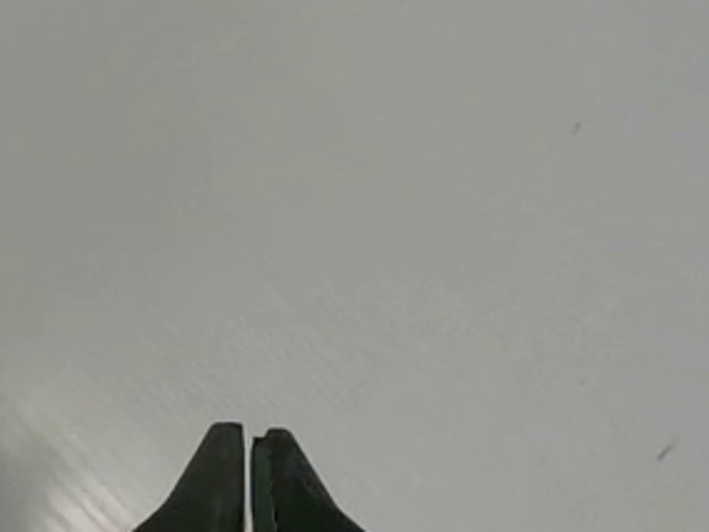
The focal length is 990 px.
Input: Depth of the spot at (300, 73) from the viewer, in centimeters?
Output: ~36.7 centimeters
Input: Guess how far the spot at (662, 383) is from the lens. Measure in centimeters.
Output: ~40.5 centimeters
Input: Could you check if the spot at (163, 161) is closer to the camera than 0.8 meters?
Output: Yes
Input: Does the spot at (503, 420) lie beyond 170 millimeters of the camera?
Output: Yes
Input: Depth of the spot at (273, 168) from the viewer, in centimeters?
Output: ~35.5 centimeters
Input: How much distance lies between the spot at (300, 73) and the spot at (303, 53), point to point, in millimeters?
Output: ~8 millimeters
